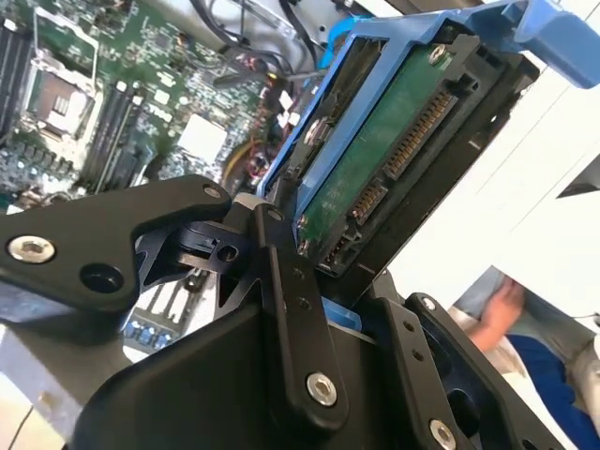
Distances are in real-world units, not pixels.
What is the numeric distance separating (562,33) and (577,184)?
641mm

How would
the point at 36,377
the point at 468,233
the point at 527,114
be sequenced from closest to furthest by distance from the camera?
the point at 36,377, the point at 527,114, the point at 468,233

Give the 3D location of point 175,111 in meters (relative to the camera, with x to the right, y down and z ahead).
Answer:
(-0.146, -0.134, 0.441)

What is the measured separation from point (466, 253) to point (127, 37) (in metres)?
0.55

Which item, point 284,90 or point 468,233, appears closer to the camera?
point 284,90

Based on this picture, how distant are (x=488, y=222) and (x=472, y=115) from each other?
525 mm

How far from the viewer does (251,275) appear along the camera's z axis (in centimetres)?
9.8

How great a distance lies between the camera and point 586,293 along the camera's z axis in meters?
0.73

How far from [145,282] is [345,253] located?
0.06 meters

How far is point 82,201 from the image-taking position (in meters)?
0.08

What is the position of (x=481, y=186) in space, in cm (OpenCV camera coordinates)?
(25.9, -5.3, 52.3)

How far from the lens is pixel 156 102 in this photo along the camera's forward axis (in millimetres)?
436

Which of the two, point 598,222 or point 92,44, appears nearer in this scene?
point 92,44

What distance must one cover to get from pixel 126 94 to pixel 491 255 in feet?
1.88

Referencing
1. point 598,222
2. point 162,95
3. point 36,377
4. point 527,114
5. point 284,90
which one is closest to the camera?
point 36,377

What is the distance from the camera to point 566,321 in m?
1.06

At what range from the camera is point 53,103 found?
1.414 ft

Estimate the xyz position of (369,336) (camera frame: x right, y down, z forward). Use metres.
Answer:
(0.020, 0.031, 0.104)

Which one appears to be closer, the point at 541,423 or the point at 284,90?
the point at 541,423

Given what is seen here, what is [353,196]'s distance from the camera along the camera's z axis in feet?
0.36

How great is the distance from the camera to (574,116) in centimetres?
47.5

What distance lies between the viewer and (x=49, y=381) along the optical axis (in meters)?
0.06

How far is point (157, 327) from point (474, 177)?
0.46 metres
